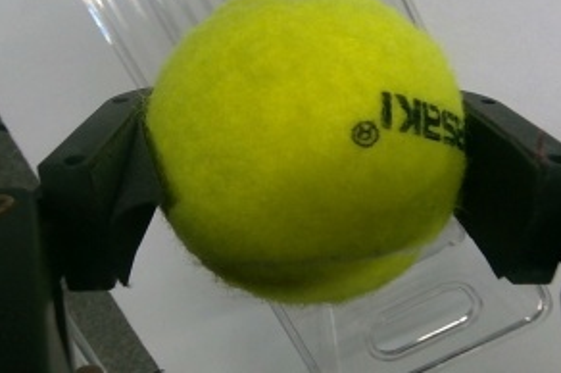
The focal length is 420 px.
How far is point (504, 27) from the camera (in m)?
0.213
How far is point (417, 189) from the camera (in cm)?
8.0
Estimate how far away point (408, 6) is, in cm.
21.1
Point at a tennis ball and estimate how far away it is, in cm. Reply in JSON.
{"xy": [304, 120], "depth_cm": 7.4}
